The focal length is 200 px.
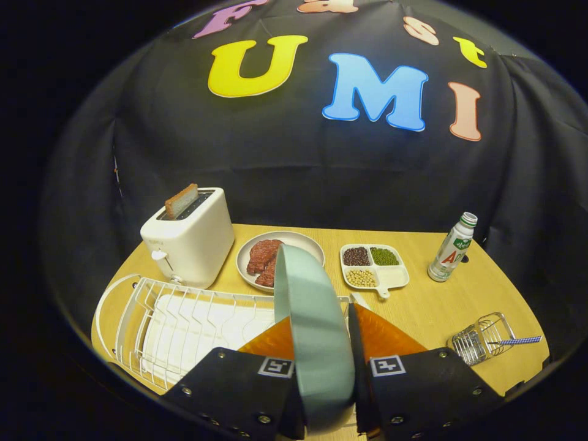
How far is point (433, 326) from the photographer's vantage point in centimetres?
26.3

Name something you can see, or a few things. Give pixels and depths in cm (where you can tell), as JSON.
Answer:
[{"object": "white toaster", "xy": [190, 235], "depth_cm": 31.0}, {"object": "small wire basket", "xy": [481, 340]}, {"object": "spoon", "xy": [514, 342]}, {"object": "dish rack", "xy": [184, 324], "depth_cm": 29.3}, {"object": "wooden table", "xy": [428, 306], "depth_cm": 31.4}, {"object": "bottle", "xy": [451, 248], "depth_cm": 32.5}]

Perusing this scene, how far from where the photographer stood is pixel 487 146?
47.4 cm

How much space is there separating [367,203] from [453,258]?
0.392m

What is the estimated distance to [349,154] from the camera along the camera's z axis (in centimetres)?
59.2

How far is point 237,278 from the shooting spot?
415 mm

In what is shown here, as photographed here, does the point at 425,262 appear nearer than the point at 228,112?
Yes

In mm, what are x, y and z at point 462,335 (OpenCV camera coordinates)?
(269, 228, 190)

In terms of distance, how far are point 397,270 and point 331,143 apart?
0.466 metres

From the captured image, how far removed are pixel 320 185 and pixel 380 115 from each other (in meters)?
0.340

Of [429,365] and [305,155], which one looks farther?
[305,155]

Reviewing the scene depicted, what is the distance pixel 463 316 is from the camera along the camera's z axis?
0.858 feet

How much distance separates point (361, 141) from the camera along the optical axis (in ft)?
1.864

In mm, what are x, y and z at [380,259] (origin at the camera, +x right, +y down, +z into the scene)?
(206, 109, 445)

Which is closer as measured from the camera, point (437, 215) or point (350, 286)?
point (350, 286)

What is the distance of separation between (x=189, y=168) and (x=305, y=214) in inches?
18.23

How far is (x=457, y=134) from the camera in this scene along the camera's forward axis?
49.6 centimetres

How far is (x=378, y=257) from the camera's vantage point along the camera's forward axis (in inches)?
17.87
